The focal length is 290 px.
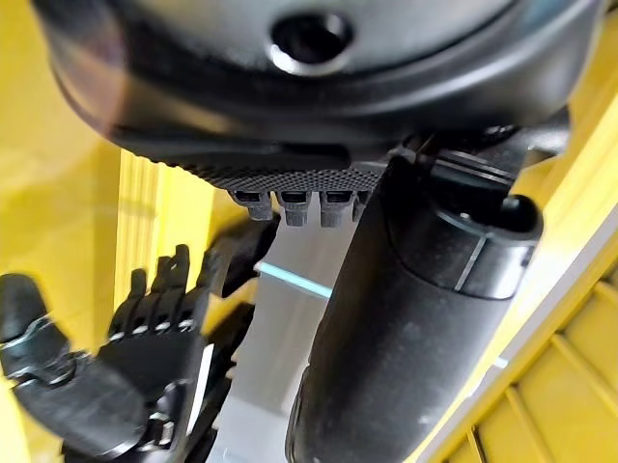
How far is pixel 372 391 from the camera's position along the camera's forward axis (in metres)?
0.067

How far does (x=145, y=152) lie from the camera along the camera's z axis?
0.212 feet

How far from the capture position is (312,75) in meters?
0.043

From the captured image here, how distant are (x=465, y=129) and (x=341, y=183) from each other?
5.0 cm

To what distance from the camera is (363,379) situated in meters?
0.067

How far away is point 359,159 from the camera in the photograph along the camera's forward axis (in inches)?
2.40

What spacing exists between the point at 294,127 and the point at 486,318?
0.166ft

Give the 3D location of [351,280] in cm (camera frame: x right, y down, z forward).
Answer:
(0.7, 0.9, 6.8)

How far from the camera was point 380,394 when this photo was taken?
6.7cm

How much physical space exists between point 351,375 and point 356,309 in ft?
0.054

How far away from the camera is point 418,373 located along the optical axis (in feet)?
0.206

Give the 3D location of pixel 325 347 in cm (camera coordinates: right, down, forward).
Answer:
(0.1, 2.8, 7.7)

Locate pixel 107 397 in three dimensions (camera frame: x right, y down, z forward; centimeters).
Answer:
(-11.9, 8.6, 16.1)

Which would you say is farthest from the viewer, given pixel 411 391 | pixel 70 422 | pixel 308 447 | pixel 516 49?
pixel 70 422

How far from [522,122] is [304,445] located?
0.333ft

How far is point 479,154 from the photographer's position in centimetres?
5.0

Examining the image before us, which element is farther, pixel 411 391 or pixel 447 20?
pixel 411 391

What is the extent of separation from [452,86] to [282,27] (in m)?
0.024

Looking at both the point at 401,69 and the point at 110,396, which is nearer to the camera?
the point at 401,69

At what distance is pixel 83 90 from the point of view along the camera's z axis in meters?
0.051

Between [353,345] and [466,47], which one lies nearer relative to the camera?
[466,47]

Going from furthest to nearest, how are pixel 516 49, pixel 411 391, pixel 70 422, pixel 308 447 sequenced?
pixel 70 422, pixel 308 447, pixel 411 391, pixel 516 49
